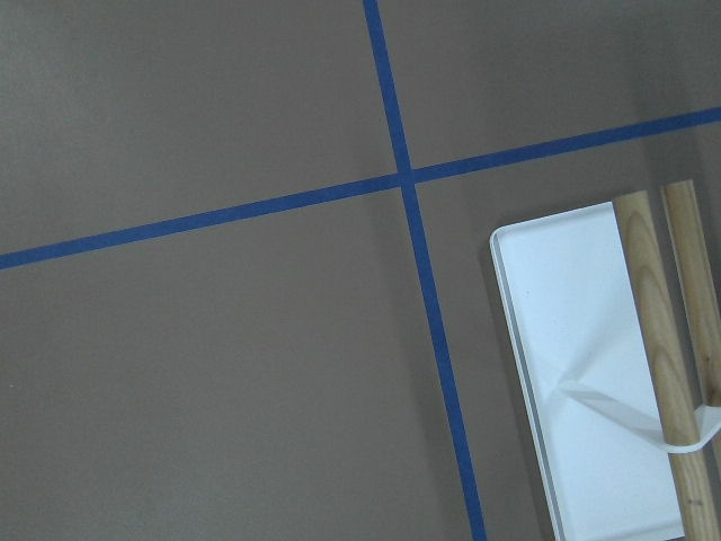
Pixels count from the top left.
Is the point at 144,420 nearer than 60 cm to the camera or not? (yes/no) Yes
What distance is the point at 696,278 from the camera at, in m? The camera is 0.267 m from the point at 696,278.
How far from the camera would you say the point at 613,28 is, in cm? That's 36.9 cm.
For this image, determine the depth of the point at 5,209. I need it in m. Looks like 0.370 m.
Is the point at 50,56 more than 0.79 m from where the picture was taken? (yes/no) No
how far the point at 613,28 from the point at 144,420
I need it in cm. Roughly 43.2 cm.
